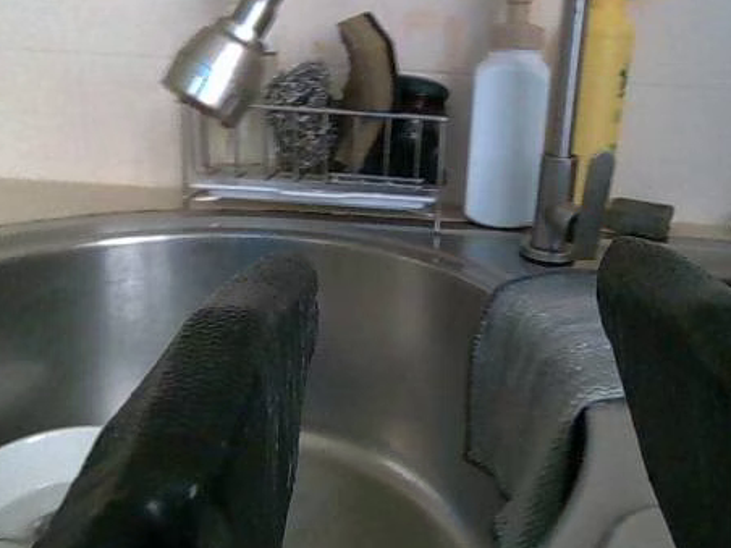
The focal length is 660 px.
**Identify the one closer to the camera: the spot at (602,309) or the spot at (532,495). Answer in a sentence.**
Checking the spot at (602,309) against the spot at (532,495), the one with less depth is the spot at (602,309).

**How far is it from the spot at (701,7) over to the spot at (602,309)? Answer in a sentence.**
Taking depth into account, the spot at (701,7) and the spot at (602,309) are 49.6 cm apart.

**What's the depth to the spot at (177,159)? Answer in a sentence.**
The distance between the lens and the spot at (177,159) is 57.2 cm.

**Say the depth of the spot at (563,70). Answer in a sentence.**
As far as I can tell, the spot at (563,70) is 41.1 cm from the camera.

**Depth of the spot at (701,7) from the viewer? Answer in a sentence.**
The spot at (701,7) lies at roughly 48.6 cm from the camera.

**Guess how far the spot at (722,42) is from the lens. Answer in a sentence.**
The range from the camera to the spot at (722,42) is 49.3 cm.

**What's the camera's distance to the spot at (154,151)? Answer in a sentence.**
From the viewpoint of this photo, the spot at (154,151) is 57.2 cm away.

